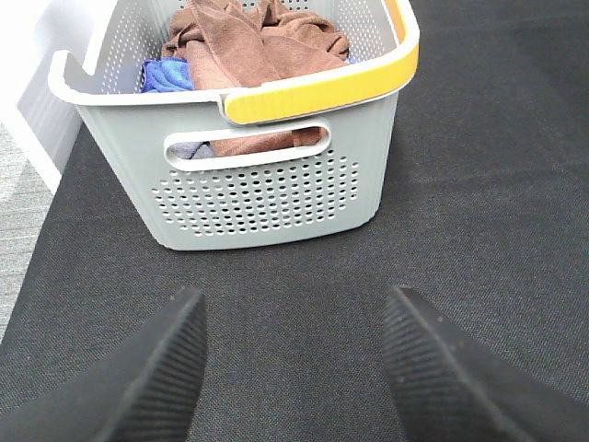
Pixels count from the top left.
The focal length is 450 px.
Operator: How far does the blue cloth located at (167, 74) sit to either side of the jaws (centimetres)?
Robot: 13.3 to the left
Operator: Compute the x-y correction (gripper frame, no approach) needed to point the gripper at the brown towel located at (234, 46). In centimetres, please.
Robot: 5.9 to the left, 5.3 up
